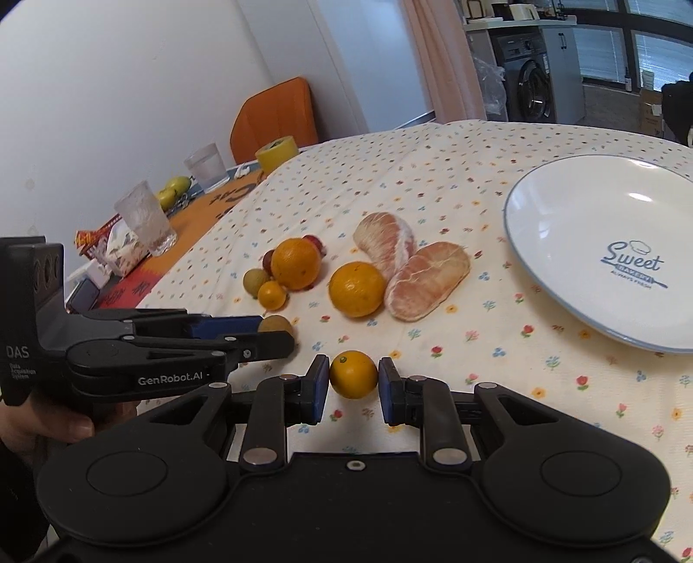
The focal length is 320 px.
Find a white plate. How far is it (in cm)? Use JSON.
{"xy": [602, 229], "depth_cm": 19.6}
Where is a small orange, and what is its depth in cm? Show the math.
Pixel: (297, 257)
Edges: (295, 238), (295, 290)
Size in the image = 290 - 238 = 52 px
Physical size ≈ 4.3 cm
Distance from the camera = focal length * physical size / size in the image = 320 * 4.3 / 52 = 26.5 cm
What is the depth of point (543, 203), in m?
0.216
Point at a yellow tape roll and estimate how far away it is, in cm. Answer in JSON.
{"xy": [273, 155], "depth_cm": 55.2}
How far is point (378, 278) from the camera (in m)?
0.216
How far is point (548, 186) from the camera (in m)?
0.219
